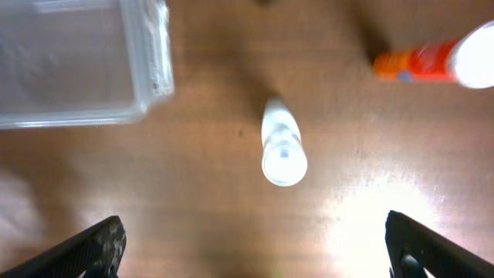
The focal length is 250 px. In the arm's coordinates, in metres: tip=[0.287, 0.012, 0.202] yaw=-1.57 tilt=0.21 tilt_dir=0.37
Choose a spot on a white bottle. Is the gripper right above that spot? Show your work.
White bottle: at (283, 157)
Going straight down, the gripper lands at: (259, 126)
Error right in the picture ~ 0.020 m
Error up in the picture ~ 0.004 m
Picture right, in the arm's axes = (cos(yaw), sin(yaw)) = (cos(-1.57), sin(-1.57)) = (0.001, -1.000)
Picture up, in the arm's axes = (-sin(yaw), cos(yaw)) = (1.000, 0.001)
Move = error right * picture right + error up * picture up = 0.020 * (0.001, -1.000) + 0.004 * (1.000, 0.001) = (0.004, -0.020) m
Goal = tip + move = (0.287, 0.012) + (0.004, -0.020) = (0.291, -0.008) m
Distance to move = sqrt(0.004**2 + (-0.020)**2) = 0.02040 m
Lined up (within 0.02 m)? 0.02040 >= 0.02, so no
